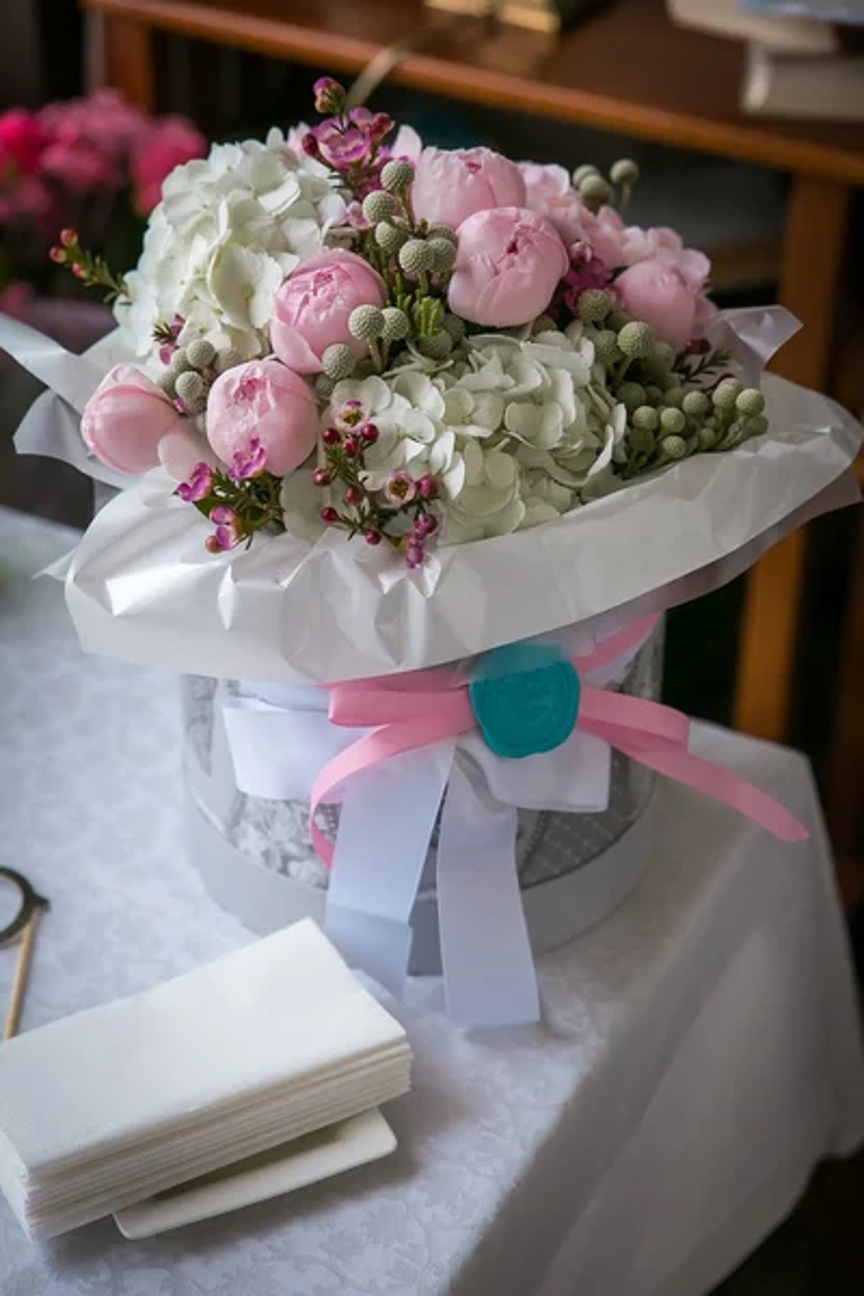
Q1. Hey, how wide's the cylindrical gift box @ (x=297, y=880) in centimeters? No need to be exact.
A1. approx. 20 centimeters

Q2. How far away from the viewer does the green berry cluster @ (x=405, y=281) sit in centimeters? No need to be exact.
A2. approx. 99 centimeters

